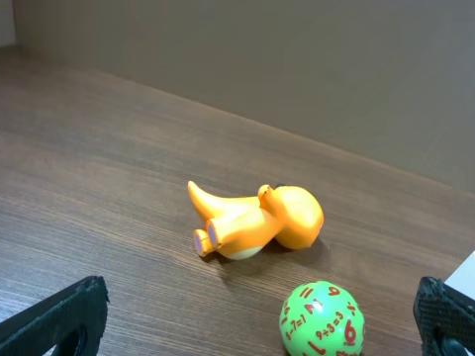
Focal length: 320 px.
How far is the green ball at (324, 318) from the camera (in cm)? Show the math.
Physical size ≈ 6.3 cm
Edge pixels: (279, 318), (363, 318)
Apparent size = 363 − 279 = 84 px
Distance from the camera = focal length × physical size / apparent size = 320 × 6.3 / 84 = 24.0 cm
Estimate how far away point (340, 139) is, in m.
0.628
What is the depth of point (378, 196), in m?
0.522
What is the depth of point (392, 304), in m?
0.337
